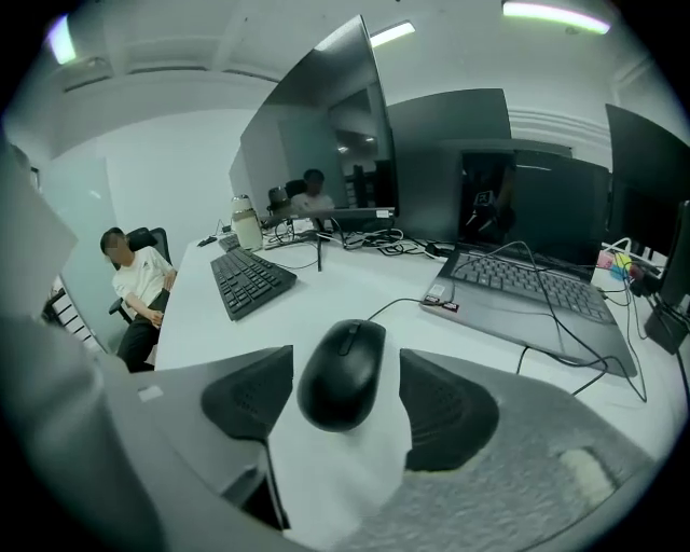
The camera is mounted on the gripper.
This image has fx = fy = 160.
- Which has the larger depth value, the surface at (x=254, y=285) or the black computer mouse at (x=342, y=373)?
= surface at (x=254, y=285)
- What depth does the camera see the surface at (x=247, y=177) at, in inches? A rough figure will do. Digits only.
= 23
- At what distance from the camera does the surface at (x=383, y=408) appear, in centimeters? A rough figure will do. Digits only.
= 10
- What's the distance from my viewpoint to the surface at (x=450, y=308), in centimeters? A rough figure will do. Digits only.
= 17
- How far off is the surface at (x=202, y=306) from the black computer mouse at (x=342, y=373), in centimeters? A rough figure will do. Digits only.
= 32
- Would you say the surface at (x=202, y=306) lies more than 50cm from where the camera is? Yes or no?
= No
